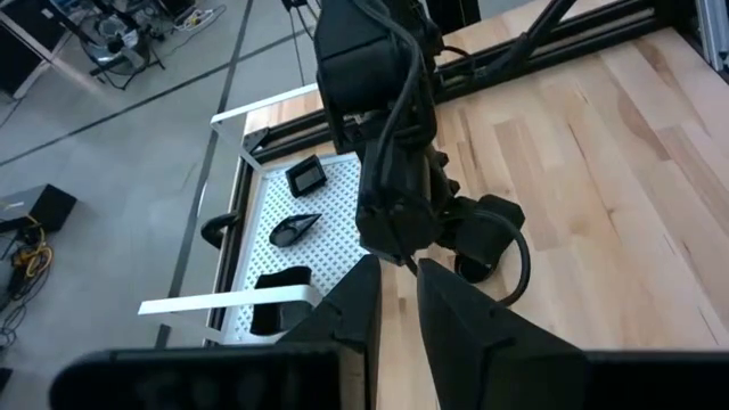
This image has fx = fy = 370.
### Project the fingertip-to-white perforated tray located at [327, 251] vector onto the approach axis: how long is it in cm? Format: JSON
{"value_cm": 39.9}

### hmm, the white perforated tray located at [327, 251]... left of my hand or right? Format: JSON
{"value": "left"}

